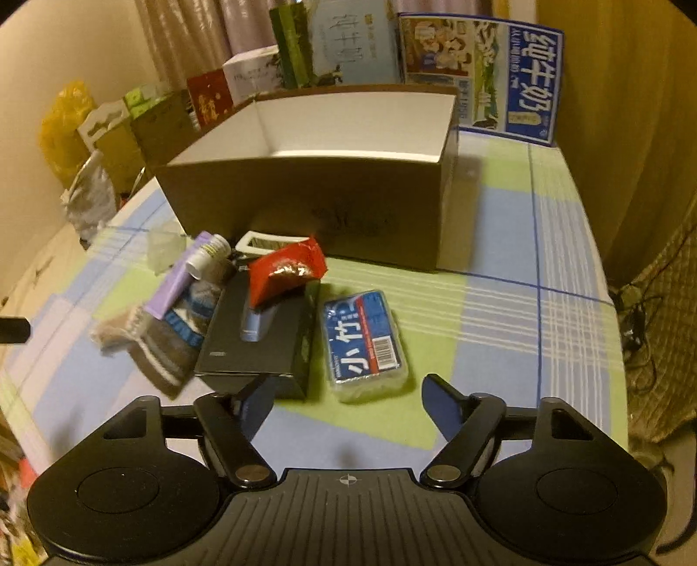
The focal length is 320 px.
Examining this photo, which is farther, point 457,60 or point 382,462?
point 457,60

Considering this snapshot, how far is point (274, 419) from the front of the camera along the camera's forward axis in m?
0.24

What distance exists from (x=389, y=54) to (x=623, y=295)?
2.484ft

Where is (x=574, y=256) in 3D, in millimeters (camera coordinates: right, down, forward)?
(253, -50, 298)

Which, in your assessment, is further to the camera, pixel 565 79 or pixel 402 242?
pixel 565 79

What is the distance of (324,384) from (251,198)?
0.20 meters

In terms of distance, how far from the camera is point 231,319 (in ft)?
0.83

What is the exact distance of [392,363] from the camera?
0.22 m

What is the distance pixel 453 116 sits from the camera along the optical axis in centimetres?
29.7

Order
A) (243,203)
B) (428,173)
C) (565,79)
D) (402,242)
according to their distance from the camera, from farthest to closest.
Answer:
(565,79) > (243,203) > (402,242) > (428,173)

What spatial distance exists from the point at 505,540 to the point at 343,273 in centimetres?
30.4

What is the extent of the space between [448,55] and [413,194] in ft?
1.25

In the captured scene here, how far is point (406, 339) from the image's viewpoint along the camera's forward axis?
0.27 metres

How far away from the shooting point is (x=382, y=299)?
0.872ft

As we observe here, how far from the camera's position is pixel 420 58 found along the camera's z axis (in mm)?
435

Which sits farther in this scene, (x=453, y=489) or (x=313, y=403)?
(x=313, y=403)

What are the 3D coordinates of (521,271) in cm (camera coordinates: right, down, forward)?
(17.6, -3.0, 29.8)

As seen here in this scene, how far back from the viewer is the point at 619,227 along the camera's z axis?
0.60 metres

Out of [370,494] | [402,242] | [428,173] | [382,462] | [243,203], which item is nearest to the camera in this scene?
[370,494]

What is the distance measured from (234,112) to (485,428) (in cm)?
53.7

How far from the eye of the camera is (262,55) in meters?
0.46

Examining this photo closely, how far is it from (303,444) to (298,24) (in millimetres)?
603

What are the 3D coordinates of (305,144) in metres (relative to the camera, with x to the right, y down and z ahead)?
(-0.074, -0.270, 0.512)
